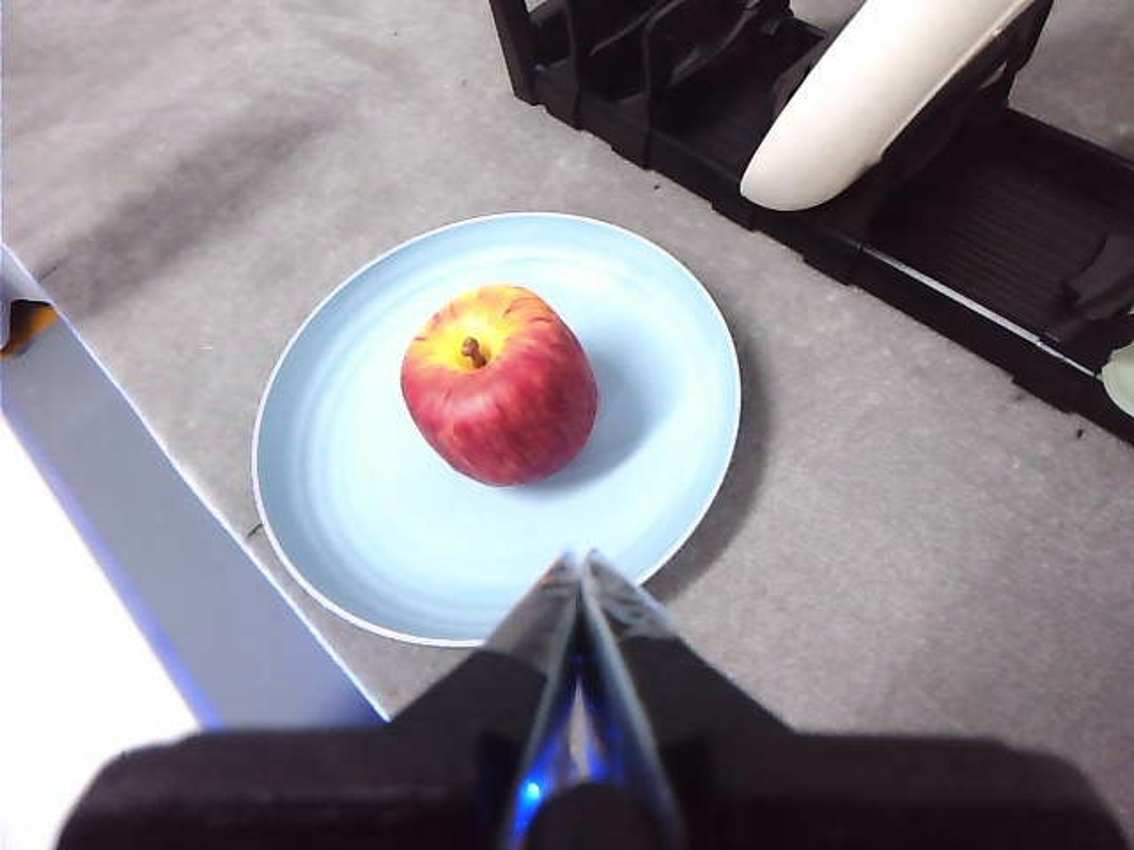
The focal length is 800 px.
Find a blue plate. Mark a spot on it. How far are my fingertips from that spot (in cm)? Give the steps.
Where the fingertips would meet: at (580, 576), depth ≈ 13.4 cm
Blue plate: at (353, 514), depth ≈ 32.8 cm
Forward = object depth - fingertip depth = 32.8 - 13.4 = 19.4 cm
Right of the fingertips ≈ -9.3 cm
Down from the fingertips ≈ 1.2 cm
Distance = √(forward² + right² + down²) = √(19.4² + (-9.3)² + 1.2²) = 21.5 cm
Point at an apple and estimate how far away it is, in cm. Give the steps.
Location: (500, 385)
Edges: (438, 311), (564, 465)
Apparent size = √((564 - 438)² + (465 - 311)²) = 199 px
Real size ≈ 7.4 cm
Depth = focal length · real size / apparent size = 800 · 7.4 / 199 = 29.7 cm
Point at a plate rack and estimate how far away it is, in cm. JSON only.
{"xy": [993, 213], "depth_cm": 35.3}
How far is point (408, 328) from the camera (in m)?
0.377
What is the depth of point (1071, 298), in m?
0.316
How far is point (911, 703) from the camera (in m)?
0.265
